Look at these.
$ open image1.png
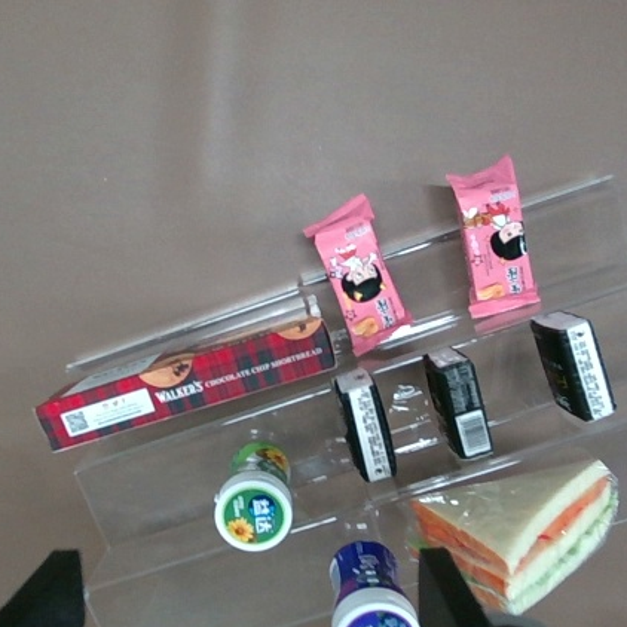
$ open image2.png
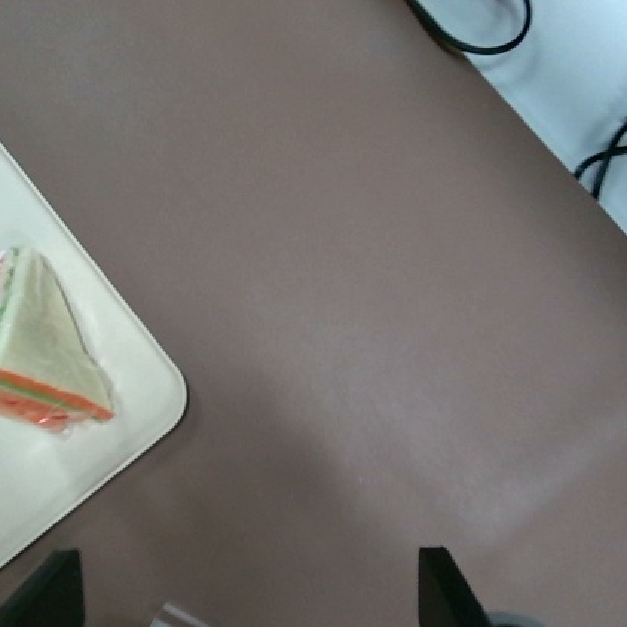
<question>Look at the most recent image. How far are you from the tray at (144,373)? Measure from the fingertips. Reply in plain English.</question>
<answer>The distance from the fingertips to the tray at (144,373) is 30.5 cm.</answer>
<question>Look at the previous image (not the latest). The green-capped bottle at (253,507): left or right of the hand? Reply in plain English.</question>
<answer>In the photo, the green-capped bottle at (253,507) is found to the left of the gripper.</answer>
